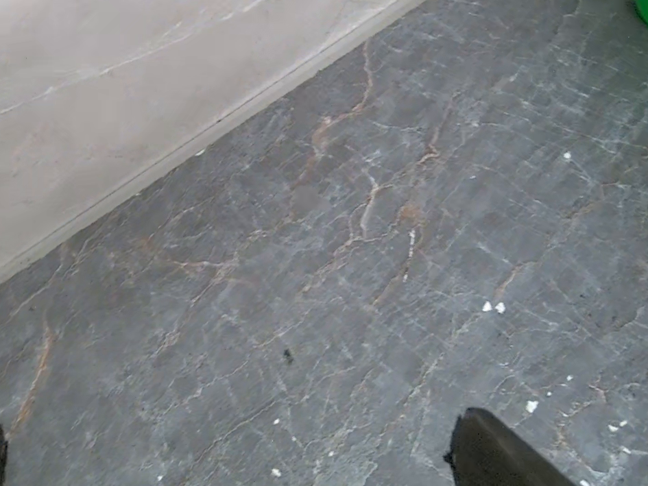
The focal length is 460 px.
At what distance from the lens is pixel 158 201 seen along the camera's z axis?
0.367 m

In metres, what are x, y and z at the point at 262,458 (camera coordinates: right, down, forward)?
(-0.042, 0.127, 0.307)

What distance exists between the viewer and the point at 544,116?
0.349m

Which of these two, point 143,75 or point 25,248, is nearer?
point 143,75

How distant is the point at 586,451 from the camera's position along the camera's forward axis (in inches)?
11.60

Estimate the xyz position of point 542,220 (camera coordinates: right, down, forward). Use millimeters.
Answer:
(134, -16, 330)

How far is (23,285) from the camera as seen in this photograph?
35.9cm

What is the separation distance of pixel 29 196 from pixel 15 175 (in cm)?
2.7

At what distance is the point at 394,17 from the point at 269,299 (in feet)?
0.790

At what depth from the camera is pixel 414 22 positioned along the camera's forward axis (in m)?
0.385

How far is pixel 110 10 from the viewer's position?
0.843ft

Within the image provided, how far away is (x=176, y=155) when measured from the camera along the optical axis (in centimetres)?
37.3

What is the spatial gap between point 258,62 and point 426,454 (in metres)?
0.282

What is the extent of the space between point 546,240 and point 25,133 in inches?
14.03

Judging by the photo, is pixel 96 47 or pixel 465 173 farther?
pixel 465 173

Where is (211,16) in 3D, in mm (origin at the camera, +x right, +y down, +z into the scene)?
(-80, -151, 305)

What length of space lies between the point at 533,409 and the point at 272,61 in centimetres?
28.4

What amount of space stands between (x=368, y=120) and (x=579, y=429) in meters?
0.219

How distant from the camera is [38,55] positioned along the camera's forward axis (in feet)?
0.821

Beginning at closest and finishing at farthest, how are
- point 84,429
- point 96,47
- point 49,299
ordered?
point 96,47
point 84,429
point 49,299

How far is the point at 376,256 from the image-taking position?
33.5 cm

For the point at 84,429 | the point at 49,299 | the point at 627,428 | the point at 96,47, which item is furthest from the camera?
the point at 49,299

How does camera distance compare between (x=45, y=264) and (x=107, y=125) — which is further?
(x=45, y=264)
